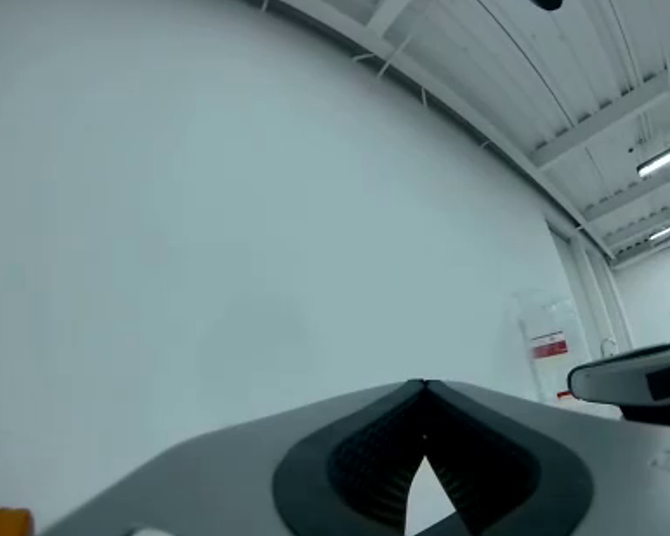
Operator: I need to know if point column 268, row 91 is closer than 37 centimeters to the camera. Answer yes or no.
Robot: No.
Operator: I need to know if point column 436, row 290 is closer than 46 centimeters to the camera. Answer yes or no.
Robot: No.
Operator: I need to know if point column 453, row 78 is closer than 60 centimeters to the camera. Answer yes or no.
Robot: No.
Operator: I need to know if point column 424, row 58 is closer than 60 centimeters to the camera. Answer yes or no.
Robot: No.
Operator: I need to know if point column 585, row 189 is closer than 90 centimeters to the camera. Answer yes or no.
Robot: No.
Operator: I need to know if point column 493, row 325 is closer than 50 centimeters to the camera. Answer yes or no.
Robot: No.
